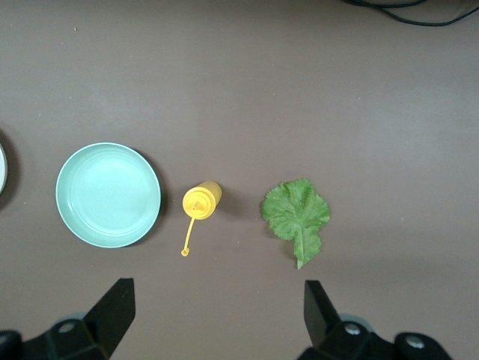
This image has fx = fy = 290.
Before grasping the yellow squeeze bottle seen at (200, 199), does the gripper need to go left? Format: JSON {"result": true}
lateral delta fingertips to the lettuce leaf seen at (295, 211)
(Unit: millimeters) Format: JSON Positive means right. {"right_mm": 117}
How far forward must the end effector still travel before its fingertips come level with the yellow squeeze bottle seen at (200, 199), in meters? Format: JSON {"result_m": 0.25}
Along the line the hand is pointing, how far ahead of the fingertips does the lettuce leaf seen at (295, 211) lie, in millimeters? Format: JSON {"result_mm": 383}
